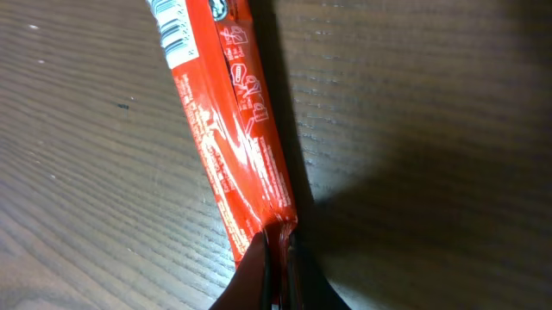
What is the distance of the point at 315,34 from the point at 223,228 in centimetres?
7.4

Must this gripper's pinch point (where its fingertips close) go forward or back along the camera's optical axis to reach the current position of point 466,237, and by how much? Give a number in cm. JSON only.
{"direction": "back", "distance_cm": 1.8}

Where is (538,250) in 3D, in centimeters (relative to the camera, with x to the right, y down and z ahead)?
(6.8, 2.5, 7.1)

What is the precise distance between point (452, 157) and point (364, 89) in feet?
0.100

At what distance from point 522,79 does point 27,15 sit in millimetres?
198

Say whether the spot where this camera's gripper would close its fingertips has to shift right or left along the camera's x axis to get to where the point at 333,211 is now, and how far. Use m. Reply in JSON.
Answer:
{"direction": "right", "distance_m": 0.019}

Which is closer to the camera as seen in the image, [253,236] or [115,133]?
[253,236]

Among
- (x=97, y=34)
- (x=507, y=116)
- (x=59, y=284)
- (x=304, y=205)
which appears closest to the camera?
(x=507, y=116)

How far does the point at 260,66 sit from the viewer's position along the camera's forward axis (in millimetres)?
85

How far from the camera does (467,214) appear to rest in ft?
0.249

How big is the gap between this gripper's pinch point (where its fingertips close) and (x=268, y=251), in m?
0.017

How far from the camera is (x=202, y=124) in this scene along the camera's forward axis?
8.7cm

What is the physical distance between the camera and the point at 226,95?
0.082 metres

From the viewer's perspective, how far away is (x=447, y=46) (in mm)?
74

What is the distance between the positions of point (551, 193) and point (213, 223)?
0.100 meters

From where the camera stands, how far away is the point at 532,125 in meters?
0.069

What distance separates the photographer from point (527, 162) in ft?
0.230

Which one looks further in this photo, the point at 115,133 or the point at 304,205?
the point at 115,133

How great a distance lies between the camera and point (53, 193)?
13.9 centimetres

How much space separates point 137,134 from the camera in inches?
4.55

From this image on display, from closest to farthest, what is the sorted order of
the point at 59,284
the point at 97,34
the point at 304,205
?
the point at 304,205 → the point at 97,34 → the point at 59,284

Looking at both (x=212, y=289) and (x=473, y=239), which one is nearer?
(x=473, y=239)

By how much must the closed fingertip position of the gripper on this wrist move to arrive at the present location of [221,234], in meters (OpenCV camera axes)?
(-0.019, -0.004, 0.010)

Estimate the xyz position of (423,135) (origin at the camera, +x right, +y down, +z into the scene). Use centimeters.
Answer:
(4.2, -0.5, 7.8)

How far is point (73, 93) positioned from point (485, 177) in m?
0.161

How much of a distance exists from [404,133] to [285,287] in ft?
0.174

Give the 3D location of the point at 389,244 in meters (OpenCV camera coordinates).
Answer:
(0.035, 0.028, 0.084)
